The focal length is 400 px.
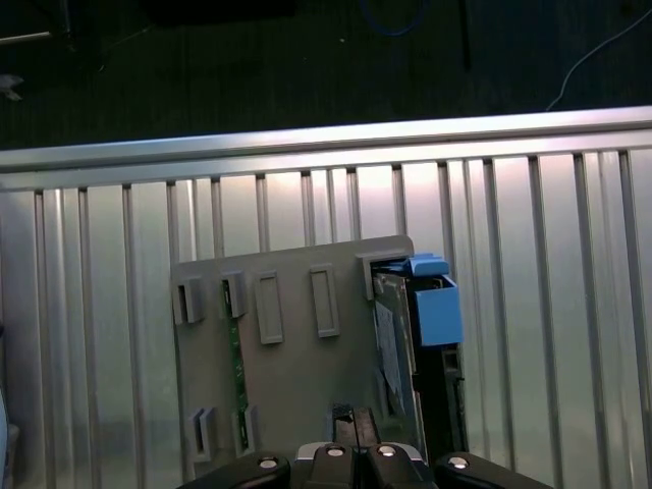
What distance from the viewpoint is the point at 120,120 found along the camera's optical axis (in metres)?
1.134

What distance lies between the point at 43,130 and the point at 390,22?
103.7cm

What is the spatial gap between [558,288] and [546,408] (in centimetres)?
10.3

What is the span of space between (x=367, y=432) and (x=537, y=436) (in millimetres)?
283

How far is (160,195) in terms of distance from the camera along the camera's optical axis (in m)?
0.346

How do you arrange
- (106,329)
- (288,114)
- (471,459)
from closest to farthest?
(471,459) → (106,329) → (288,114)

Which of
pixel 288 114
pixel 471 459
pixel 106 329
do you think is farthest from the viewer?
pixel 288 114

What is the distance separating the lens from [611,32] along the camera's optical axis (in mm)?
1140

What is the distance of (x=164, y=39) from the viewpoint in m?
1.139

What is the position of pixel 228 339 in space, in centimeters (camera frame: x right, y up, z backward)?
(-8.2, -7.5, -33.7)

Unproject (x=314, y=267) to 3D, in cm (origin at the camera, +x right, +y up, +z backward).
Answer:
(-1.0, -1.5, -33.1)

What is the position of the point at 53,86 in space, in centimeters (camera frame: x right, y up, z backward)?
(-78.2, 46.8, -114.1)

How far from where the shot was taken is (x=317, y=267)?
13.03 inches

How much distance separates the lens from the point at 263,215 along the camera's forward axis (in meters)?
0.348

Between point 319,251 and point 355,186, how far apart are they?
6.4 cm

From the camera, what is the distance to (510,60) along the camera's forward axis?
44.66 inches

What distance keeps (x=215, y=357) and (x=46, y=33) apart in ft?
4.174

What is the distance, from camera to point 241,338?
1.103 feet

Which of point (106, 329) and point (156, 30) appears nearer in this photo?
point (106, 329)

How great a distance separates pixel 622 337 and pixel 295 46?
1081mm

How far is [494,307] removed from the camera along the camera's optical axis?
13.55 inches
